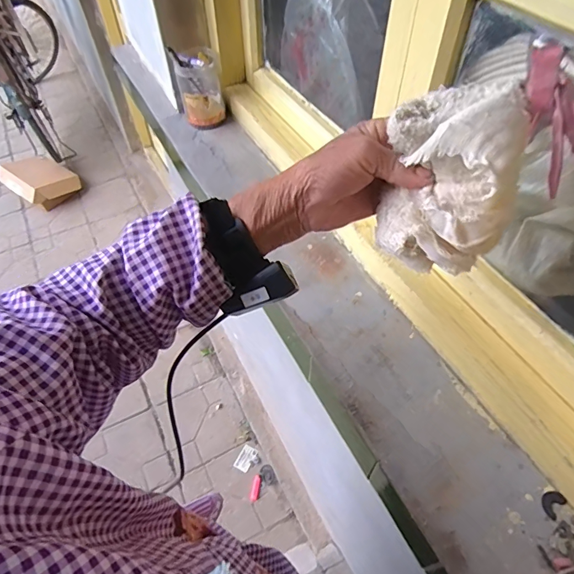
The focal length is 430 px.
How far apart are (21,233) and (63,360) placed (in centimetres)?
241.3

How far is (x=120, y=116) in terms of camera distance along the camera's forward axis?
2442mm

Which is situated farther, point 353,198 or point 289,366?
point 289,366

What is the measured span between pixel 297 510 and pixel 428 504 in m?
1.037

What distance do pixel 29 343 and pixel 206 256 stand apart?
13.9 centimetres

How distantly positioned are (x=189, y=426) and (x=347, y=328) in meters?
1.196

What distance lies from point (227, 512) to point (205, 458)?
205mm

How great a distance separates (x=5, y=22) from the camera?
2032 mm

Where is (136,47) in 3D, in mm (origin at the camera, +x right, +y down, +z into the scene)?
(-385, -610, 1097)

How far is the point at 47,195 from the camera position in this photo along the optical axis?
222.4 cm

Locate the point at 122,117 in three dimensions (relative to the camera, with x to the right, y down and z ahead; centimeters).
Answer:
(-94.7, -96.4, 244.6)

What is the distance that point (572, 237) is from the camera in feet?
1.517

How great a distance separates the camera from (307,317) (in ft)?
1.946

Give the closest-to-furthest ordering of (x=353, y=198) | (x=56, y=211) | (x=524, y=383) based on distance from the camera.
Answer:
(x=353, y=198) < (x=524, y=383) < (x=56, y=211)

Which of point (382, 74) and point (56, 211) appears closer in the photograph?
point (382, 74)

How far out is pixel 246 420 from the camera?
5.026 feet

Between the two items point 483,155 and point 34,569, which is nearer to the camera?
point 34,569

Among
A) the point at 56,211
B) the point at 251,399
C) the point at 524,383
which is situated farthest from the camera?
the point at 56,211

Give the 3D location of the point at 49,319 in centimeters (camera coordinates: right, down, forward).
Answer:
(-17.7, 2.5, 31.2)

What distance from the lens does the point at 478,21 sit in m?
0.410

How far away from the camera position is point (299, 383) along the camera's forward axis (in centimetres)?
141.2

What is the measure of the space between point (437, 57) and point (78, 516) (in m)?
0.505

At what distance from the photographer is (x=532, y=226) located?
1.568ft
